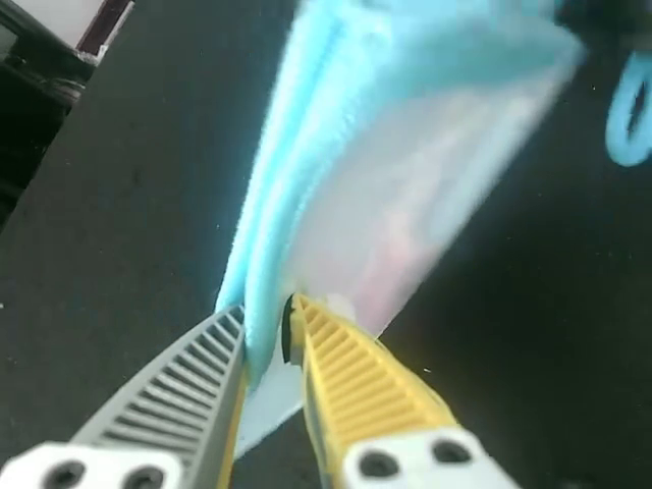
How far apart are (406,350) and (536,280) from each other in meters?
0.078

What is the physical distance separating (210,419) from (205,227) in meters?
0.275

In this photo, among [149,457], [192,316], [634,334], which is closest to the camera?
[149,457]

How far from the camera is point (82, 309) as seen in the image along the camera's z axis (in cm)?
38.1

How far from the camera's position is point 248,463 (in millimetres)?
281

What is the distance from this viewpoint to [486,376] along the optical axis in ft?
0.793

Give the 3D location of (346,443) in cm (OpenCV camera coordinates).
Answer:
(0.6, 3.6, 8.0)

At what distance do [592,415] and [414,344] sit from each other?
0.089 m

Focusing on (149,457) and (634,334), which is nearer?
(149,457)

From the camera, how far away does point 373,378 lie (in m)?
0.095

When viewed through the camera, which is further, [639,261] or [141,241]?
[141,241]

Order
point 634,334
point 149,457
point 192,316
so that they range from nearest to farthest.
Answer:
point 149,457 → point 634,334 → point 192,316

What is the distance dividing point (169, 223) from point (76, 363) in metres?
0.133

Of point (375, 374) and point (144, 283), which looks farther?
point (144, 283)

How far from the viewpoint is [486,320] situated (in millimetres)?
249

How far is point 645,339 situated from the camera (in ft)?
0.712

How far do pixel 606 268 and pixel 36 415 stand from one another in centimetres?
41.4

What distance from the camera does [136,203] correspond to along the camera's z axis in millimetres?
384

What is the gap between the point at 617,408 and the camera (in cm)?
21.5

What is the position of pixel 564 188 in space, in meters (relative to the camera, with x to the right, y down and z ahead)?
(0.135, -0.027, 0.250)

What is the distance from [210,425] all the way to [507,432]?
19.4 centimetres

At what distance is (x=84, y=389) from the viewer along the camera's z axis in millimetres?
358

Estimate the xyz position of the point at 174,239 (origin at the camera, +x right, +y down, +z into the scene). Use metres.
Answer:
(-0.109, 0.001, 0.361)
